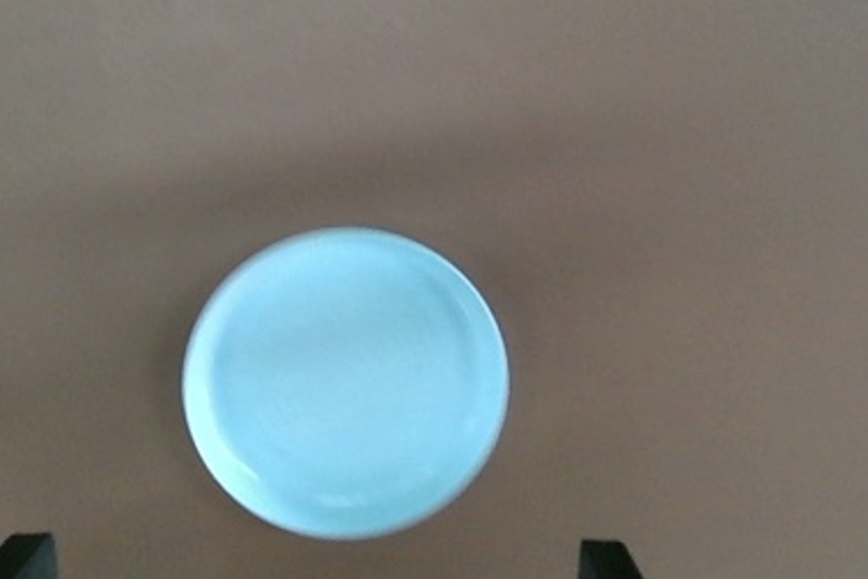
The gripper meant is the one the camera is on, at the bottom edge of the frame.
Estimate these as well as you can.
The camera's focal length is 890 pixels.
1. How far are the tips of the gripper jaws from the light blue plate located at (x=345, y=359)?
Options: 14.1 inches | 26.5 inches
14.1 inches
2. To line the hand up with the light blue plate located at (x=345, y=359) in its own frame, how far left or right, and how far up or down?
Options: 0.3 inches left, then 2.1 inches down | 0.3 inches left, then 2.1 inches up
0.3 inches left, then 2.1 inches down
